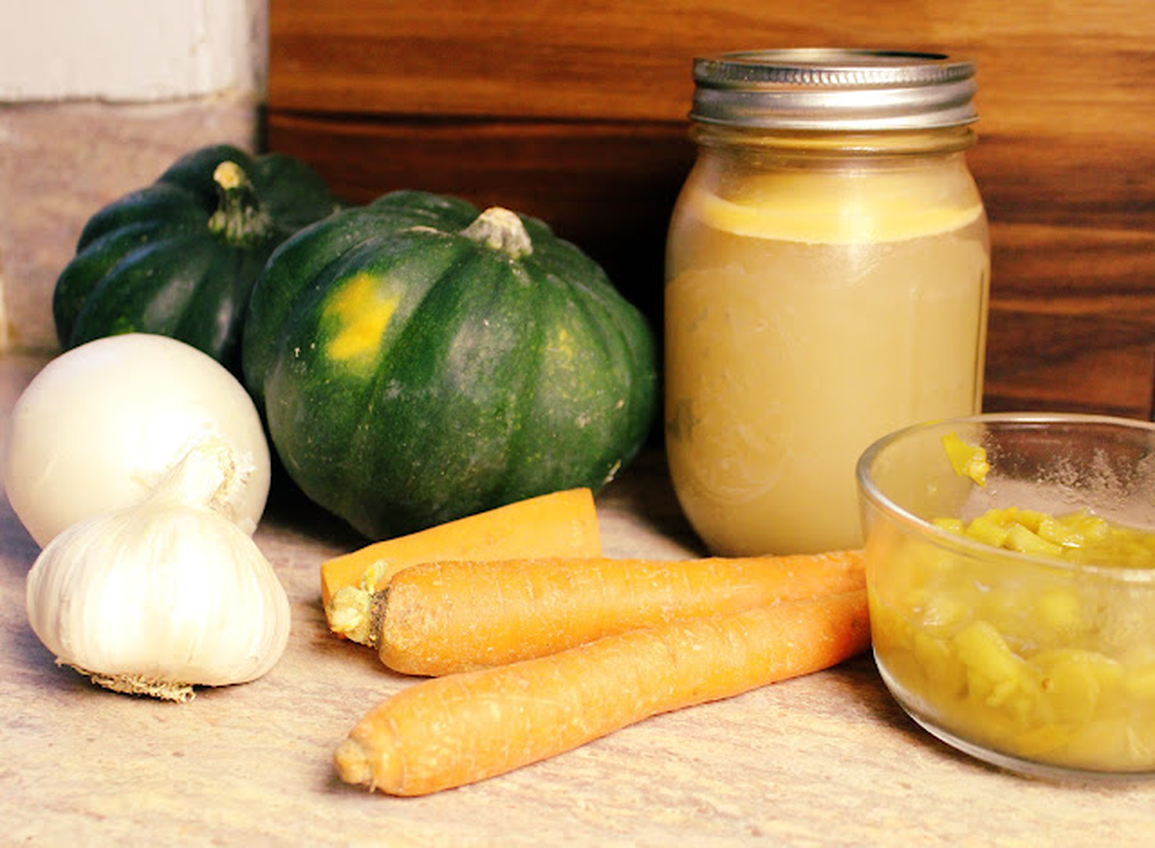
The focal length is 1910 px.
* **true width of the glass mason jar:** 80 mm
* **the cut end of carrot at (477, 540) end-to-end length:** 72 mm
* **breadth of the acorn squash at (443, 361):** 107 mm
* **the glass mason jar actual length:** 127 mm
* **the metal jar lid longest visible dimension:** 65 mm
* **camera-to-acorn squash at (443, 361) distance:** 480 mm
